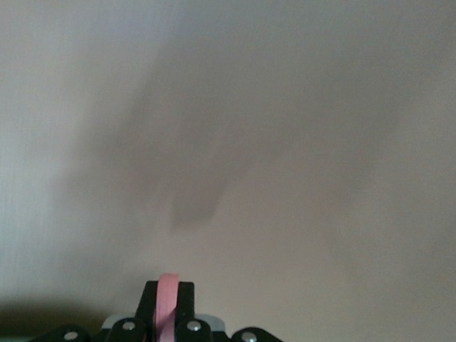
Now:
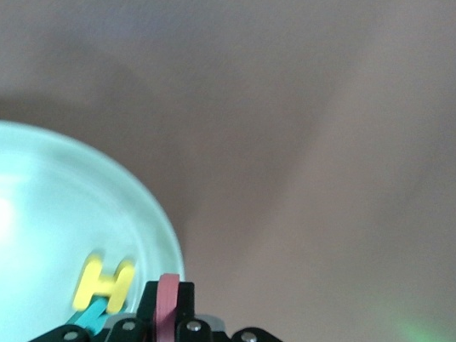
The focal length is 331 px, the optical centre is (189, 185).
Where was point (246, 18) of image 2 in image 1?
[120, 300]
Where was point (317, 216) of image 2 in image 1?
out of view
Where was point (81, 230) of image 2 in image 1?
out of view
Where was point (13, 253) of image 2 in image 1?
out of view
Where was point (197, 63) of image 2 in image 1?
hidden
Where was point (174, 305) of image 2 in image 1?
on the gripper
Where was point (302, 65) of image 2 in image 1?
hidden
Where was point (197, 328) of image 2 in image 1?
on the gripper
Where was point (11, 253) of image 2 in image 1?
out of view
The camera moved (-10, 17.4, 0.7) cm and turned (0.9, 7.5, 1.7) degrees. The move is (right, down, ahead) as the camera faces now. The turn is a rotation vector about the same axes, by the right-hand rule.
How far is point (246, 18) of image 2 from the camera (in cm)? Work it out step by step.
Same point in image 1: (120, 300)
Lens distortion: small
Without the rotation = (120, 300) rotated by (-0.9, -7.5, -1.7) degrees = (76, 313)
Parallax in y = 313 - 18 = 295 px
Pixels from centre = 313 - 185 = 128 px
Depth = (focal length × move down - pixels from centre × move ahead) / parallax = (331 × 17.4 - 128 × 0.7) / 295 = (5759.4 - 89.6) / 295 = 5669.8 / 295 = 19.2 cm
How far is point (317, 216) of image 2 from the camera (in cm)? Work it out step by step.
Same point in image 1: out of view, so can't triangulate
Depth ≈ 25.4 cm
